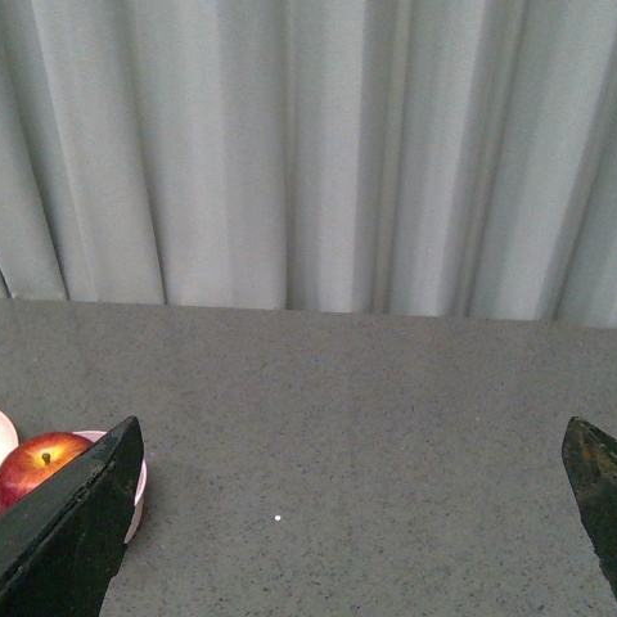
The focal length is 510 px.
finger alignment to the apple: Left by 191 millimetres, down by 192 millimetres
the apple axial distance ahead of gripper: 179 millimetres
